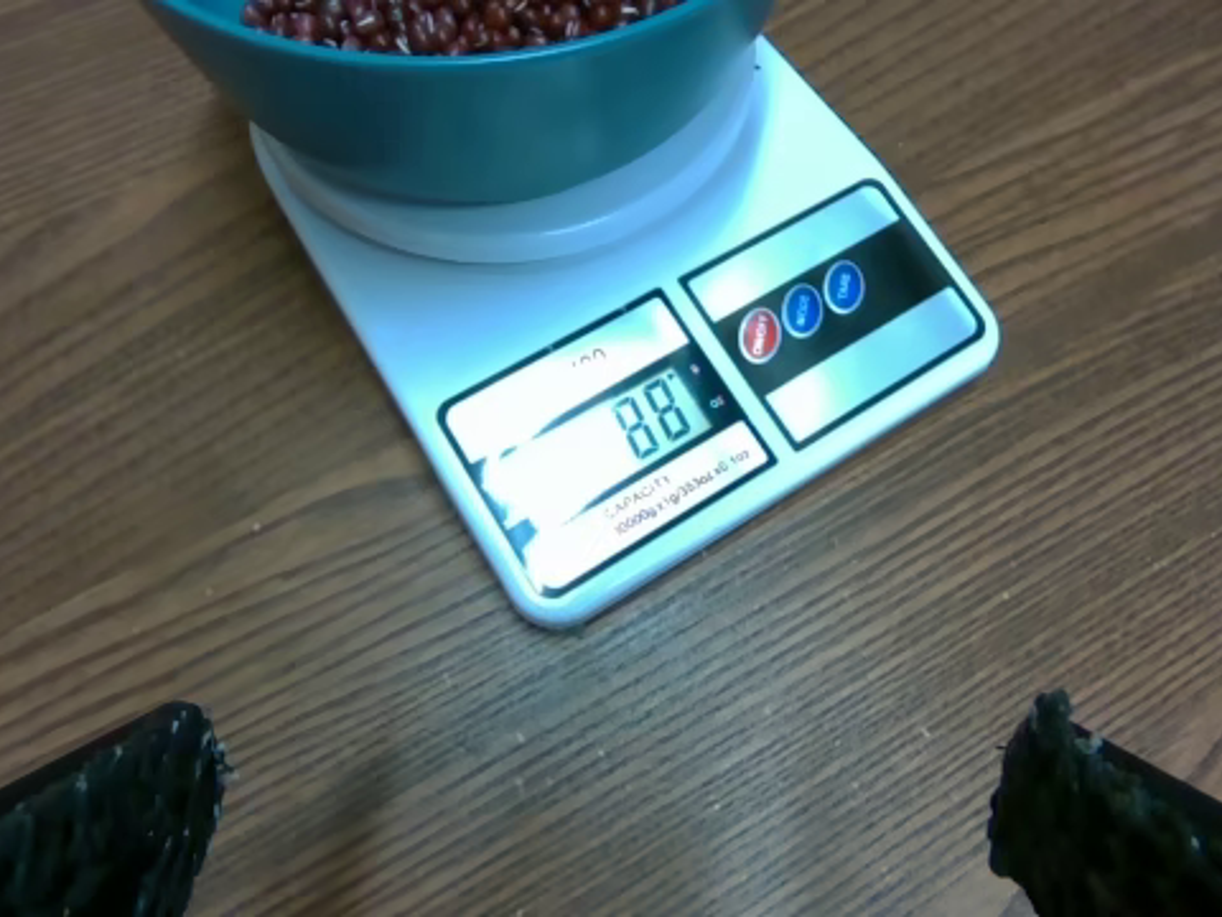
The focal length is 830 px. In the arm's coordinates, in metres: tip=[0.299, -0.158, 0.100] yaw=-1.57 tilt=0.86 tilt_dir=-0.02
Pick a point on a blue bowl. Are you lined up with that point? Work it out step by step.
Blue bowl: pixel (495, 128)
Going straight down, the gripper lands at: (605, 784)
Gap right in the image: about -0.024 m
Gap up in the image: about 0.116 m
Image right, in the arm's axes = (cos(yaw), sin(yaw)) = (cos(-1.57), sin(-1.57)) = (0.001, -1.000)
Image up, in the arm's axes = (-sin(yaw), cos(yaw)) = (1.000, 0.001)
Move = gap right * image right + gap up * image up = -0.024 * (0.001, -1.000) + 0.116 * (1.000, 0.001) = (0.116, 0.024) m
Target = tip + move = (0.299, -0.158) + (0.116, 0.024) = (0.415, -0.134) m
Length of the move = sqrt(0.116^2 + 0.024^2) = 0.118 m
Lined up (within 0.02 m)? 0.118 >= 0.02, so no
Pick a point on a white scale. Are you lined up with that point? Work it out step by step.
White scale: pixel (658, 334)
Going straight down, the gripper lands at: (605, 784)
Gap right in the image: about 0.012 m
Gap up in the image: about 0.108 m
Image right, in the arm's axes = (cos(yaw), sin(yaw)) = (cos(-1.57), sin(-1.57)) = (0.001, -1.000)
Image up, in the arm's axes = (-sin(yaw), cos(yaw)) = (1.000, 0.001)
Move = gap right * image right + gap up * image up = 0.012 * (0.001, -1.000) + 0.108 * (1.000, 0.001) = (0.108, -0.012) m
Target = tip + move = (0.299, -0.158) + (0.108, -0.012) = (0.407, -0.170) m
Length of the move = sqrt(0.108^2 + (-0.012)^2) = 0.109 m
Lined up (within 0.02 m)? 0.109 >= 0.02, so no
